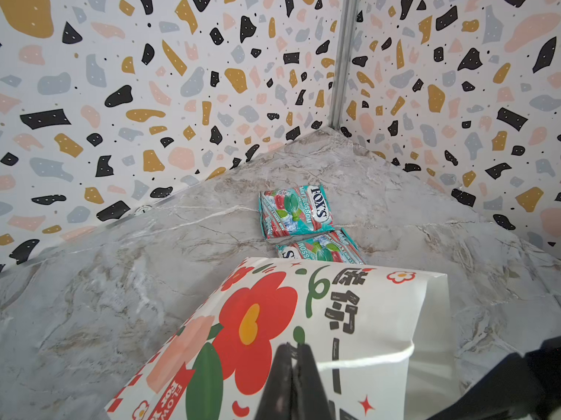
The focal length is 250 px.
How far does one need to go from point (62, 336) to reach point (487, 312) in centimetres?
67.1

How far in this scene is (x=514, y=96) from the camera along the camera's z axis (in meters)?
0.471

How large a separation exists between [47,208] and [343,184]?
595 mm

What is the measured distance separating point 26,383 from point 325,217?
1.630ft

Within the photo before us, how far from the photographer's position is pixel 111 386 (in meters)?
0.340

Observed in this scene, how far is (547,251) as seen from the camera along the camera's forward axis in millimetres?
511

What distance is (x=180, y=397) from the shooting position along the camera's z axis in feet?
0.670

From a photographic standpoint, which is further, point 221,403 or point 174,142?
point 174,142

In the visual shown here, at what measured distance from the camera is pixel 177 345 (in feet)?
0.825

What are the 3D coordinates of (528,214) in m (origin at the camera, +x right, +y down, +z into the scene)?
(0.555, 0.010, 0.517)

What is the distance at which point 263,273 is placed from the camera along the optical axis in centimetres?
26.1

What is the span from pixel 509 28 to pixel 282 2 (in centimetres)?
44.2

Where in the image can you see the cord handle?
(369, 360)

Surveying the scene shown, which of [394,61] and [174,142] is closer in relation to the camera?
[174,142]

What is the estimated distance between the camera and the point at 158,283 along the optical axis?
44.3 cm

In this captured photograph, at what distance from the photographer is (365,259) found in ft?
1.520

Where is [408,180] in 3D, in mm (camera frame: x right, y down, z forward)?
(329, -70, 618)

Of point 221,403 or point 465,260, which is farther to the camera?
point 465,260
